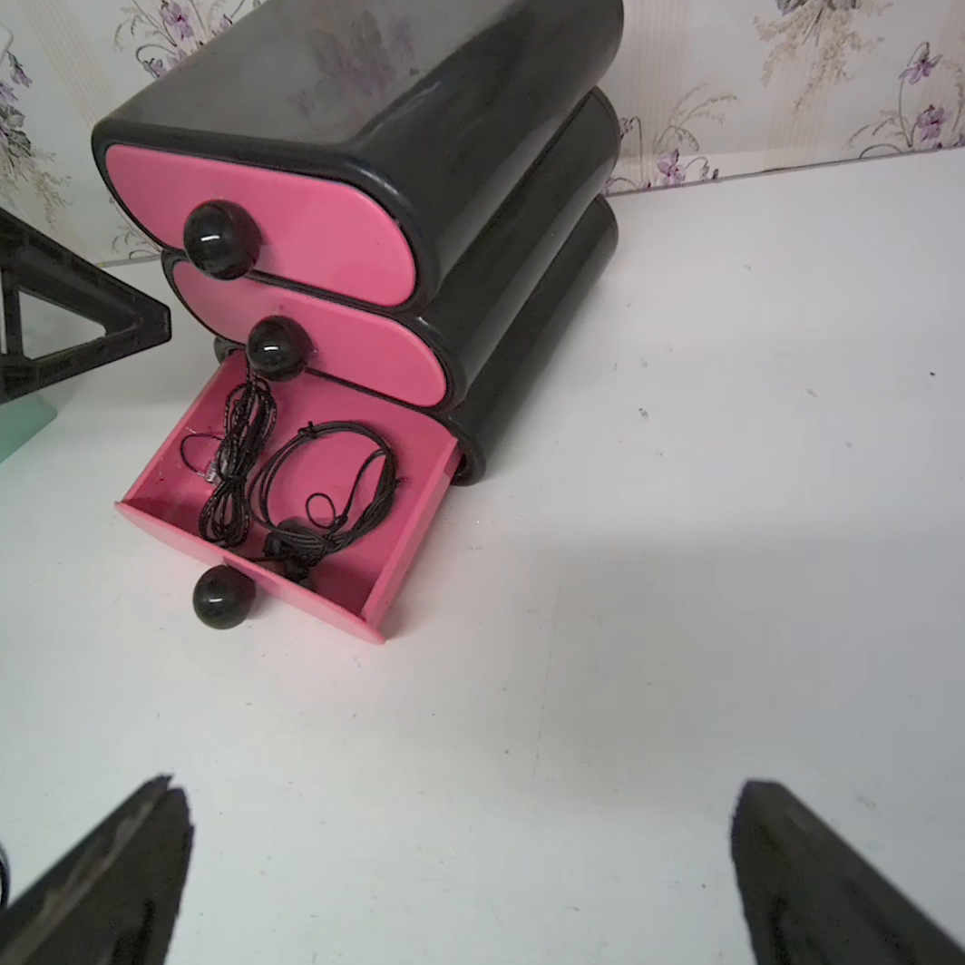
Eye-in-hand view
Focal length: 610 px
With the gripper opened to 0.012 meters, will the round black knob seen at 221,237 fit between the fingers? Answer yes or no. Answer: no
